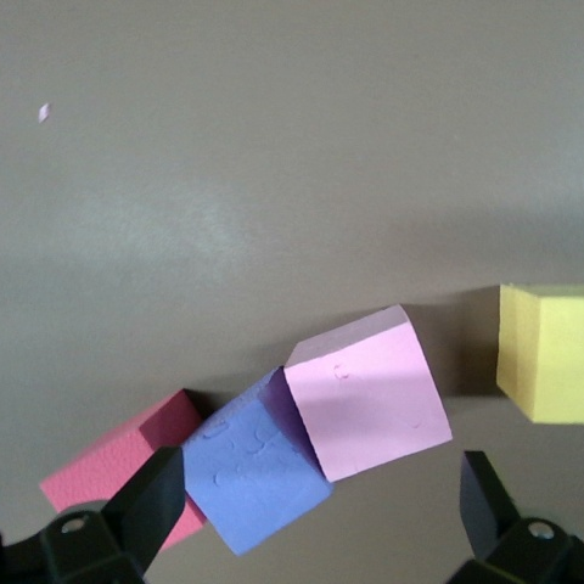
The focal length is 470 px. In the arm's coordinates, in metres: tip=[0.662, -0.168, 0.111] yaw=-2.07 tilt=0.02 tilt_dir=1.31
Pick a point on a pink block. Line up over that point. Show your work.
Pink block: at (366, 398)
Going straight down, the gripper lands at: (333, 419)
Gap right in the image ≈ 0.015 m
Gap up in the image ≈ 0.009 m
Image right, in the arm's axes = (cos(yaw), sin(yaw)) = (cos(-2.07), sin(-2.07)) = (-0.479, -0.878)
Image up, in the arm's axes = (-sin(yaw), cos(yaw)) = (0.878, -0.479)
Move = gap right * image right + gap up * image up = 0.015 * (-0.479, -0.878) + 0.009 * (0.878, -0.479) = (0.001, -0.017) m
Target = tip + move = (0.662, -0.168) + (0.001, -0.017) = (0.663, -0.185) m
Length of the move = sqrt(0.001^2 + (-0.017)^2) = 0.017 m
Lined up before the move (within 0.02 m)? 0.017 < 0.02, so yes
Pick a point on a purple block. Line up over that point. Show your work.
Purple block: at (253, 475)
Going straight down, the gripper lands at: (333, 419)
Gap right in the image ≈ -0.039 m
Gap up in the image ≈ -0.028 m
Image right, in the arm's axes = (cos(yaw), sin(yaw)) = (cos(-2.07), sin(-2.07)) = (-0.479, -0.878)
Image up, in the arm's axes = (-sin(yaw), cos(yaw)) = (0.878, -0.479)
Move = gap right * image right + gap up * image up = -0.039 * (-0.479, -0.878) + (-0.028) * (0.878, -0.479) = (-0.006, 0.048) m
Target = tip + move = (0.662, -0.168) + (-0.006, 0.048) = (0.656, -0.120) m
Length of the move = sqrt((-0.006)^2 + 0.048^2) = 0.048 m
Lined up before the move (within 0.02 m)? 0.048 >= 0.02, so no
